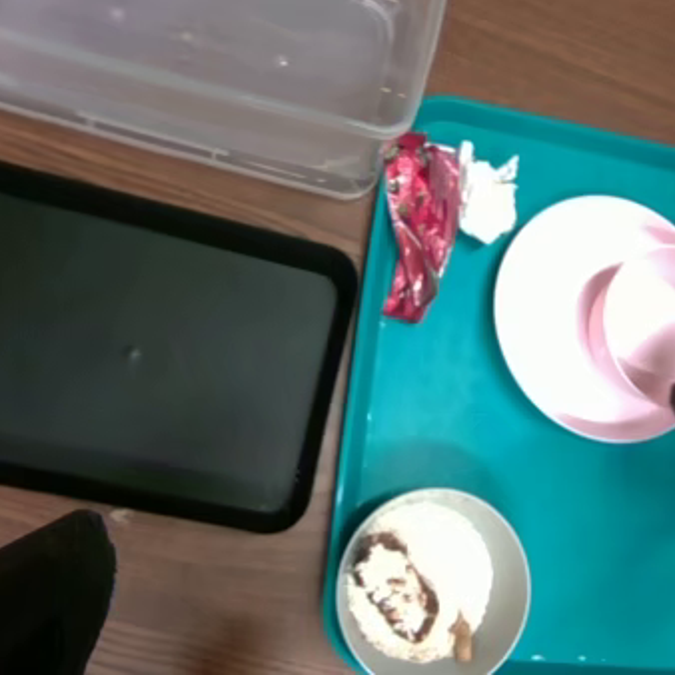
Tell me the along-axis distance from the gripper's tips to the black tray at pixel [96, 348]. In the pointing direction, the distance still to close between the jaws and the black tray is 30 centimetres.
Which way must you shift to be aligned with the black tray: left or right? To grasp the black tray, the jaws have to slide left.
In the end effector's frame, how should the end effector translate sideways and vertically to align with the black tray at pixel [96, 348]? In the end effector's frame, pointing the fingers straight at the black tray at pixel [96, 348] calls for a shift of 21 centimetres to the left and 13 centimetres down.
